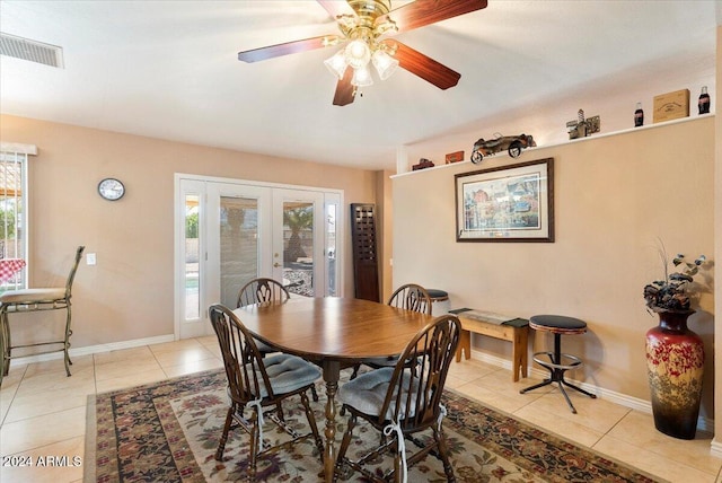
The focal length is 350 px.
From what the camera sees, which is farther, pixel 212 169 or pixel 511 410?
pixel 212 169

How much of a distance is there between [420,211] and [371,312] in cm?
216

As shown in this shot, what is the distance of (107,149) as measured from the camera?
13.0 ft

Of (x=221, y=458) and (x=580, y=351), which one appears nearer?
(x=221, y=458)

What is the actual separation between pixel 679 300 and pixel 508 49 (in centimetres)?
197

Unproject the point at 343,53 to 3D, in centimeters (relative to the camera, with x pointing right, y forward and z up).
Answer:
(-9, 179, 97)

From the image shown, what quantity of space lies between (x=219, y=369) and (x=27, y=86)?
289 cm

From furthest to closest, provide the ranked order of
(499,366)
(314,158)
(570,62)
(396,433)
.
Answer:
1. (314,158)
2. (499,366)
3. (570,62)
4. (396,433)

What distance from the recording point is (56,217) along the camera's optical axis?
12.0ft

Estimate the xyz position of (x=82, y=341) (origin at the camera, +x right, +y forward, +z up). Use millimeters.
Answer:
(-3068, 3818, -1101)

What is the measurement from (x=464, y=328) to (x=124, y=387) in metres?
3.18

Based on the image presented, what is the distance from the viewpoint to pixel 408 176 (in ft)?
14.6

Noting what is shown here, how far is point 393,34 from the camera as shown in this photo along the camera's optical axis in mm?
2109

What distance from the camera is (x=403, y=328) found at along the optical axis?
2.01 metres

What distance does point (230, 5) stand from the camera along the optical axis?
1.85 m

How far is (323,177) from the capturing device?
18.8 ft

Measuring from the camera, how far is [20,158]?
351 cm

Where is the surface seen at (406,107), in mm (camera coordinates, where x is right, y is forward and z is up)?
(437, 3311, 1279)

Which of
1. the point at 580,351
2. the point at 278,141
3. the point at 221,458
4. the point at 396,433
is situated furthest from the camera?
the point at 278,141

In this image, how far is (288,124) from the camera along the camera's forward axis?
3740 millimetres

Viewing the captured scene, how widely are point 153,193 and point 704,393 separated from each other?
5.48 metres

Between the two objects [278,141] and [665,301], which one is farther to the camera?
[278,141]

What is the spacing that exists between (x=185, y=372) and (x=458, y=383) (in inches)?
101
